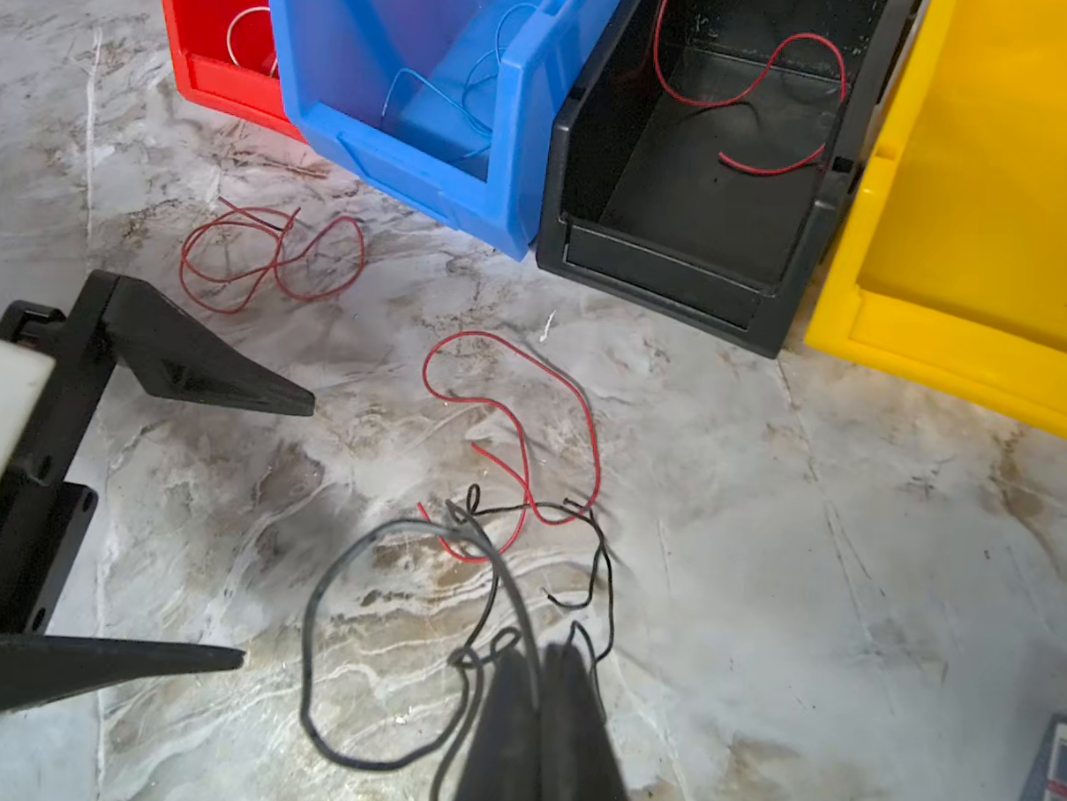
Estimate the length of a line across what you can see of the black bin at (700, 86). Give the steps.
True size ~ 11.9 cm
Opposite edges: (597, 46), (860, 149)
Size in the image = sqrt((860 - 597)**2 + (149 - 46)**2) = 282 px
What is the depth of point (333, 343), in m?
0.33
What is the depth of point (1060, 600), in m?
0.23
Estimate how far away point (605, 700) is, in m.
0.24
